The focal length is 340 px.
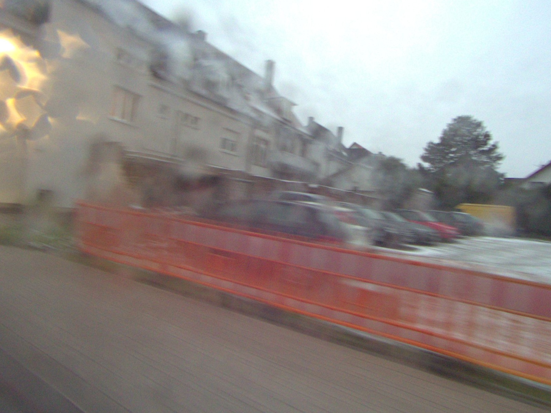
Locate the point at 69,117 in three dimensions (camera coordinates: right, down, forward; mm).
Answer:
(-7975, -3301, 13600)

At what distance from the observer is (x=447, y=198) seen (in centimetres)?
2935

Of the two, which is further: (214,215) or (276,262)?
(214,215)

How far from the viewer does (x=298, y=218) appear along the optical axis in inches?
177

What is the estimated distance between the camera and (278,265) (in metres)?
4.60

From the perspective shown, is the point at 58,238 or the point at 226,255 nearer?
the point at 226,255

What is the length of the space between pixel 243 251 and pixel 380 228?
26.6ft

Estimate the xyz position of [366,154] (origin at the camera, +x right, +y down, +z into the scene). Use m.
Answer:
(13.27, -7.27, 48.87)

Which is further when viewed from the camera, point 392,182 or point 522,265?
point 392,182

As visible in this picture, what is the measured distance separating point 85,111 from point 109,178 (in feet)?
21.9

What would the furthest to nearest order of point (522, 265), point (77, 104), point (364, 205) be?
point (364, 205) → point (77, 104) → point (522, 265)

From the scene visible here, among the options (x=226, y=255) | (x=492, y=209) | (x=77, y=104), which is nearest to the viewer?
(x=226, y=255)

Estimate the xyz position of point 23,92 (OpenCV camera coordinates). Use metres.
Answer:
(-9.16, -3.97, 12.85)

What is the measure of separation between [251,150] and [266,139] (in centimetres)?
406

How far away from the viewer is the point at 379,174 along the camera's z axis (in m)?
23.8

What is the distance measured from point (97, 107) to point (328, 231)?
12.6 m

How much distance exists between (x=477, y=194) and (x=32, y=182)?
30303mm

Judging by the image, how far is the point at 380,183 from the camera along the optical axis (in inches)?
949

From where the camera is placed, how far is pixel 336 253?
418 centimetres

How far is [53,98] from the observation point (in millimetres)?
13026

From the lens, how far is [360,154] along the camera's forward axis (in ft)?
161

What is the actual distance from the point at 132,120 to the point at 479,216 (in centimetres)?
2452

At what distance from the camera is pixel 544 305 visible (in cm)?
310
